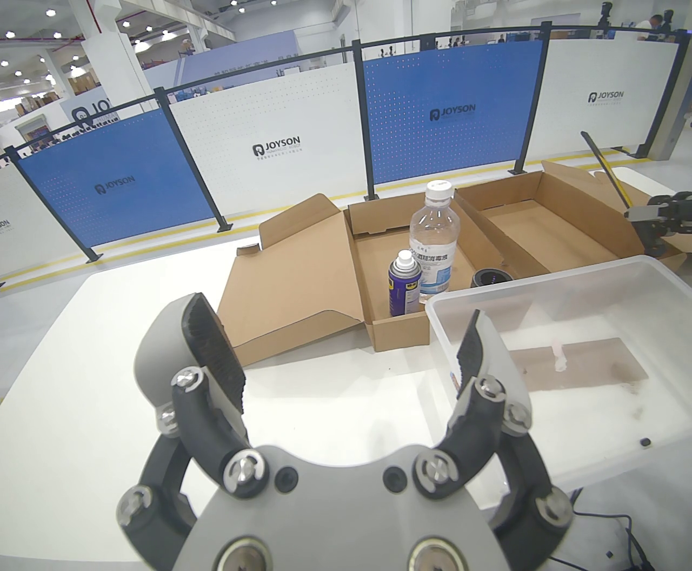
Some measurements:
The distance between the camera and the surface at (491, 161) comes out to 2.40 meters.
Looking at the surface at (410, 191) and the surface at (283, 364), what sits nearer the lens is the surface at (283, 364).
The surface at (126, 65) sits 2.09 meters from the camera.
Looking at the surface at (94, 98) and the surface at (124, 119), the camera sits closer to the surface at (124, 119).
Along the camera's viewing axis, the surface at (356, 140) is 2.17 meters out.
